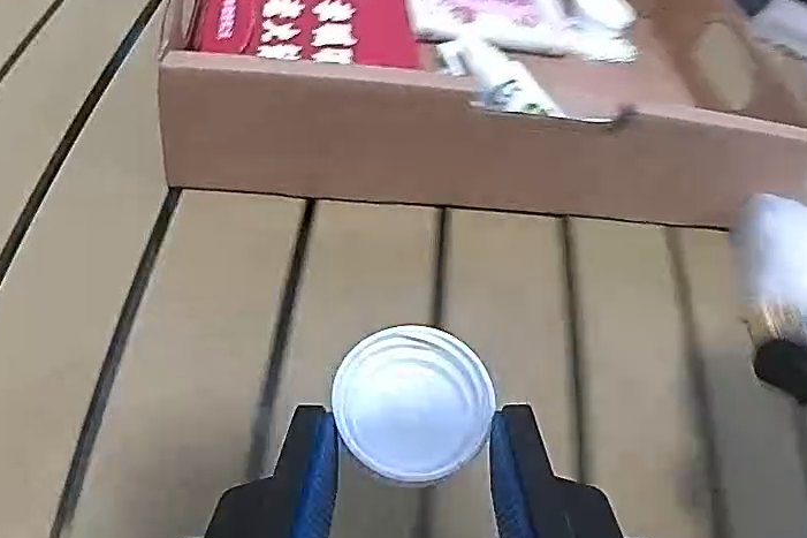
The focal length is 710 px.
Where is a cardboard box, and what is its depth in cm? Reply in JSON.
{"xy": [693, 127], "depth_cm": 29.0}
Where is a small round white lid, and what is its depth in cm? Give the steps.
Location: (412, 398)
Opposite edges: (368, 335), (458, 470)
Size in the image = sqrt((458 - 368)^2 + (470 - 335)^2) = 162 px
Real size ≈ 2.9 cm
Depth = focal length * real size / size in the image = 710 * 2.9 / 162 = 12.7 cm
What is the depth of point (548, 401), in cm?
26.8
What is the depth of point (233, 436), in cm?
23.2
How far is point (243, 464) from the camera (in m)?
0.226
